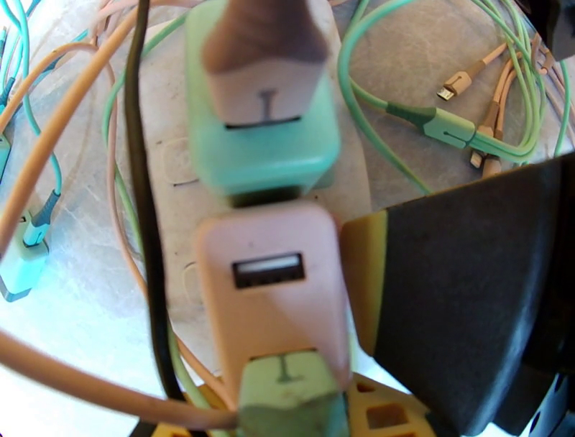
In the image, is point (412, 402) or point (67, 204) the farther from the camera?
point (67, 204)

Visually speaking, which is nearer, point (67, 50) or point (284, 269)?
point (284, 269)

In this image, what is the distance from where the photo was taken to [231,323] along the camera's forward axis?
60 millimetres

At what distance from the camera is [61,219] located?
132 millimetres

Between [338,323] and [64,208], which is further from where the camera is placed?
[64,208]

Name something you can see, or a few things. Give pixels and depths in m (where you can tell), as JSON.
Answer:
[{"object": "pink connector", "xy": [262, 87]}, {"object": "pink plug", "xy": [273, 310], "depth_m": 0.060}, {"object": "green connector", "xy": [287, 396], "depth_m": 0.051}]

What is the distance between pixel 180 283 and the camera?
0.115 metres

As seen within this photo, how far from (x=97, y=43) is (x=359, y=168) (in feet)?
0.532

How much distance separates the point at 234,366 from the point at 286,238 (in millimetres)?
30

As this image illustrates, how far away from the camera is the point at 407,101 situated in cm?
12.0

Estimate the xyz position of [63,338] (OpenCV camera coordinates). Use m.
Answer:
(-0.146, 0.069, 0.141)

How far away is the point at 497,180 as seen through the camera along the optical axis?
3.9cm

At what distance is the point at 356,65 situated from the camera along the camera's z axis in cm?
11.9

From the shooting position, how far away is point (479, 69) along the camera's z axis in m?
0.111

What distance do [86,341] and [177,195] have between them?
0.390ft

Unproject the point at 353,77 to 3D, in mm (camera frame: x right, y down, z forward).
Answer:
(29, -68, 119)

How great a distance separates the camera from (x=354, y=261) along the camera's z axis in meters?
0.070

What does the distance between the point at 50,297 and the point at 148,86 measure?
141 mm
